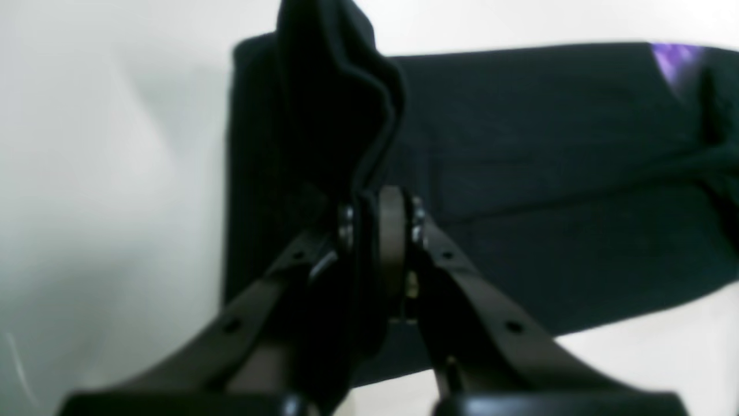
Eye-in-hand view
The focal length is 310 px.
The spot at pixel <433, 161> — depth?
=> Looks like 0.191 m.
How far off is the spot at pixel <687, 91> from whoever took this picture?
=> Its depth is about 0.217 m.
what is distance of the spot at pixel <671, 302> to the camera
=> 0.189 m.
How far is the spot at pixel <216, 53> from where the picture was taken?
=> 0.186 m from the camera.
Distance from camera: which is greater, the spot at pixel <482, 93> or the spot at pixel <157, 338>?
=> The spot at pixel <482, 93> is further.
